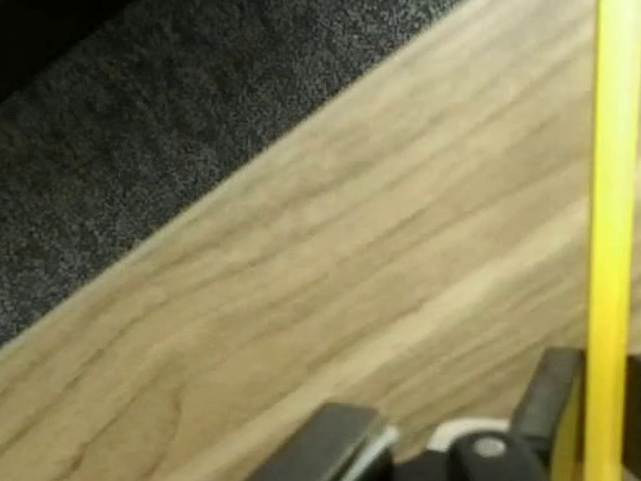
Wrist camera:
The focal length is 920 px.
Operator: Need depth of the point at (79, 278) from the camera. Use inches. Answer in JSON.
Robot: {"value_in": 42.4}
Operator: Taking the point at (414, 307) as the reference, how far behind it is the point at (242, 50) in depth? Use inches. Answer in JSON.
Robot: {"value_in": 30.3}
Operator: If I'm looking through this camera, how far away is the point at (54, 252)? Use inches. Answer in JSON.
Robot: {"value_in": 42.4}
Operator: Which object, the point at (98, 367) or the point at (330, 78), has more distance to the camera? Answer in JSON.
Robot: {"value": "point at (330, 78)"}
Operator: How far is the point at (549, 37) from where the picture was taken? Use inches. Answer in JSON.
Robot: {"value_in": 8.0}
